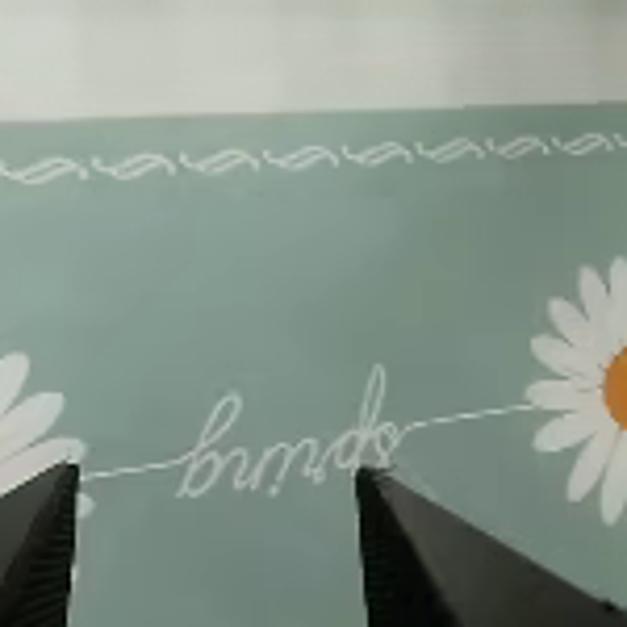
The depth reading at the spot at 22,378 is 35 centimeters.
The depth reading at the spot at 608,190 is 47 centimeters.
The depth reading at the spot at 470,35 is 44 centimeters.
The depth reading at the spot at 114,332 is 37 centimeters.
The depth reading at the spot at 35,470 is 35 centimeters.
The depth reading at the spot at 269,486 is 39 centimeters.
